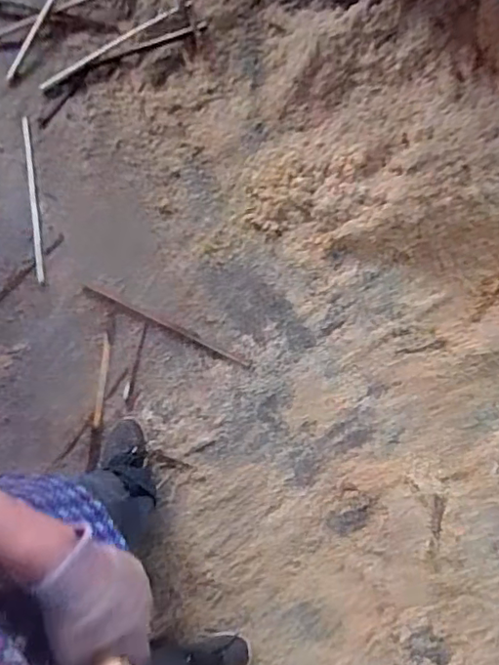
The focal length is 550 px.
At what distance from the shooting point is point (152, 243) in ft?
4.849

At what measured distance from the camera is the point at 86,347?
1425 millimetres

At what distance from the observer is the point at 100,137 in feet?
5.120

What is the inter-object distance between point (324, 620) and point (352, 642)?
73mm

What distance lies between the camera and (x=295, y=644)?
1201 millimetres

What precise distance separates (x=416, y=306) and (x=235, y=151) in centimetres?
63.6

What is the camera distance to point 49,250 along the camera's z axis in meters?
1.514

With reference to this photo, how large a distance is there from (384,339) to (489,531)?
50.6 centimetres

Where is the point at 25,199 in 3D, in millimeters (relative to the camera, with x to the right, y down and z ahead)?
(-585, -351, 1546)

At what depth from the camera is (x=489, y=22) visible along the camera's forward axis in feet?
3.836

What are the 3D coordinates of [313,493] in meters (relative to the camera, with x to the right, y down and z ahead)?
(0.154, 0.376, 1.271)

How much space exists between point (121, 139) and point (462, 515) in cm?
129.6

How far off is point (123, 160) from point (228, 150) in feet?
0.925

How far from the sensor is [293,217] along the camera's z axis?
56.42 inches

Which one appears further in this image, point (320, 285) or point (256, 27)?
point (256, 27)

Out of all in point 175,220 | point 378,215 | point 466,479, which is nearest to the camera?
point 466,479

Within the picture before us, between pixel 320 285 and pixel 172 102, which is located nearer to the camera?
pixel 320 285

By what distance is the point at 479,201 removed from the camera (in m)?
1.238

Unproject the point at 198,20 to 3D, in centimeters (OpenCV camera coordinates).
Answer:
(-13.2, -85.5, 156.0)

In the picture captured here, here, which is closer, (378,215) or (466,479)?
(466,479)

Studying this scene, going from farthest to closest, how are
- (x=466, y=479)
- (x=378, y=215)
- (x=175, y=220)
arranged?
(x=175, y=220) > (x=378, y=215) > (x=466, y=479)

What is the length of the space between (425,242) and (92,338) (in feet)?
2.823

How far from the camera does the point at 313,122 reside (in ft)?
4.797
